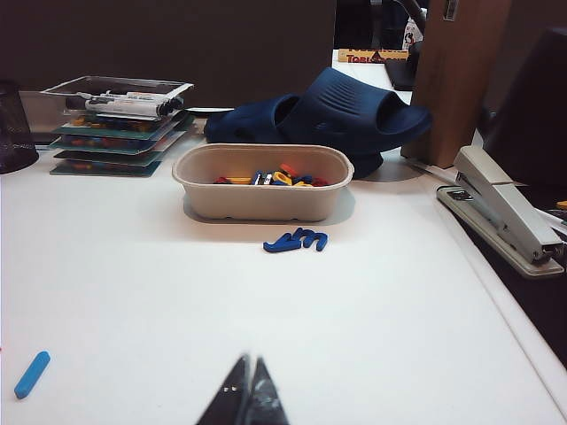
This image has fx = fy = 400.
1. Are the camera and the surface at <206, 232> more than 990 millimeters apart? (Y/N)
N
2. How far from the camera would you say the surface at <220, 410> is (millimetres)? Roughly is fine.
78
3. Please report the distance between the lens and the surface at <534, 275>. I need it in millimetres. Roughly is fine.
346
